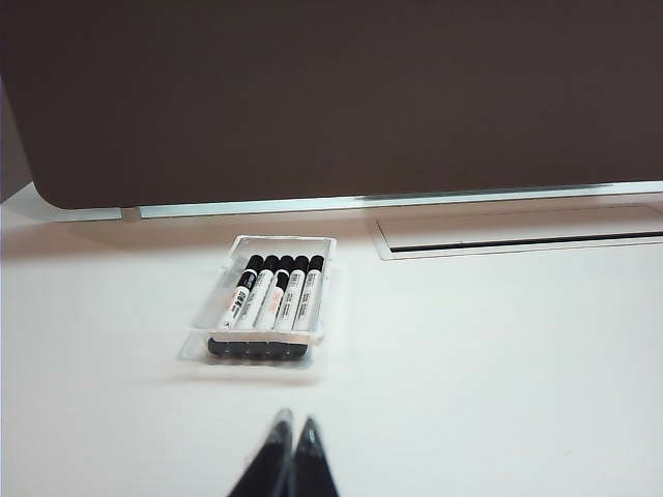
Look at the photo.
Find the packaging box and give the pixel.
(271,296)
What's the z-distance of the spot at pixel (165,321) from the camera in m? Answer in a sentence.
In camera coordinates, the spot at pixel (165,321) has a depth of 0.408 m.
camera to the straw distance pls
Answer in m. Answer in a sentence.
I don't see a straw.
